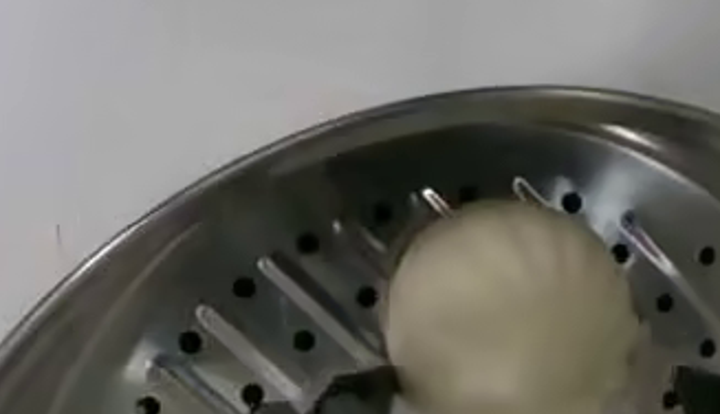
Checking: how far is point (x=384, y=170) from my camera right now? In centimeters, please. 22.5 centimeters
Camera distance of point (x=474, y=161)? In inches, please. 9.0 inches
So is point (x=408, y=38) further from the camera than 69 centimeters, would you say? no
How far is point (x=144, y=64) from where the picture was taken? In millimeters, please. 367 millimeters
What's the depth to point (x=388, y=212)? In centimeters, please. 22.9 centimeters
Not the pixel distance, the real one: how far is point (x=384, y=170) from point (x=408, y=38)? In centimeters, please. 16.5 centimeters
